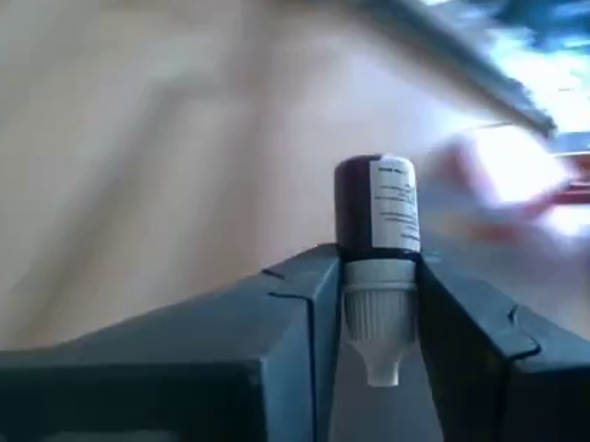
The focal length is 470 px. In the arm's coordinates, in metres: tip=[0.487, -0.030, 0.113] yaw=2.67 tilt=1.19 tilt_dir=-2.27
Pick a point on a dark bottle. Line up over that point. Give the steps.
Dark bottle: pixel (378, 218)
Spot straight below the gripper: (381, 261)
Gap right in the image ≈ -0.009 m
Gap up in the image ≈ 0.001 m
Image right, in the arm's axes = (cos(yaw), sin(yaw)) = (cos(2.67), sin(2.67)) = (-0.891, 0.454)
Image up, in the arm's axes = (-sin(yaw), cos(yaw)) = (-0.454, -0.891)
Move = gap right × image right + gap up × image up = -0.009 × (-0.891, 0.454) + 0.001 × (-0.454, -0.891) = (0.008, -0.005) m
New position = tip + move = (0.487, -0.030) + (0.008, -0.005) = (0.495, -0.035) m
Length of the move = √(0.008² + (-0.005)²) = 0.009 m
Already lined up (within 0.02 m)? 0.009 < 0.02, so yes
